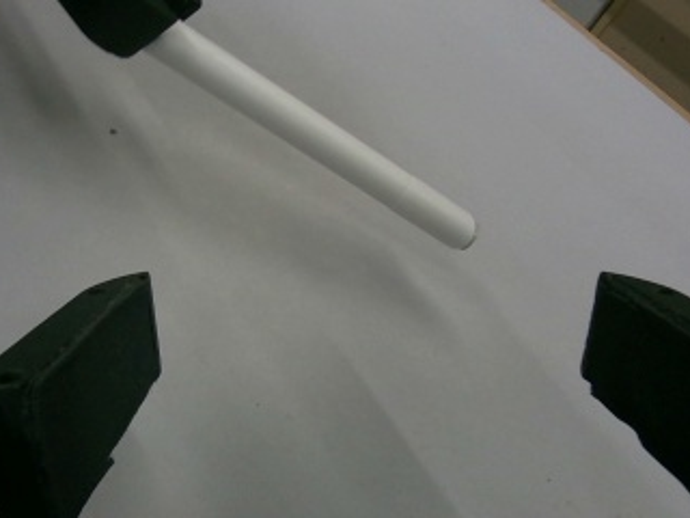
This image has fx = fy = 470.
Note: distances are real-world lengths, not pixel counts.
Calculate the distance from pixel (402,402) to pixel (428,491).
Roughly 2.5 cm.
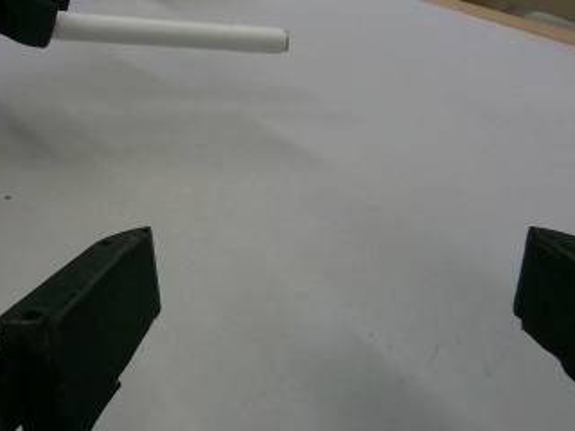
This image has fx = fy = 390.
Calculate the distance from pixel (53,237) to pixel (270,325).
Roughly 11.0 cm.
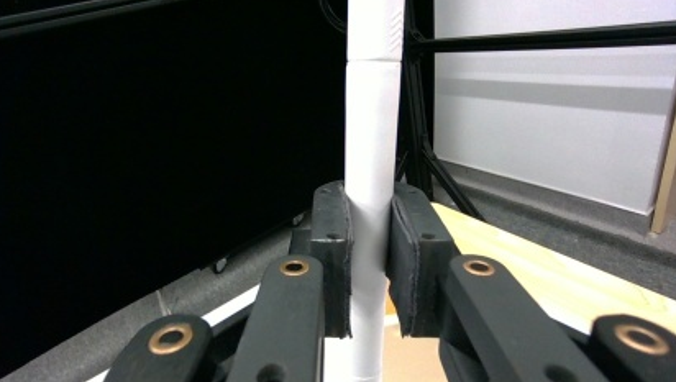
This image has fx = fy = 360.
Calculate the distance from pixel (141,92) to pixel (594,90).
Roughly 141.0 cm.
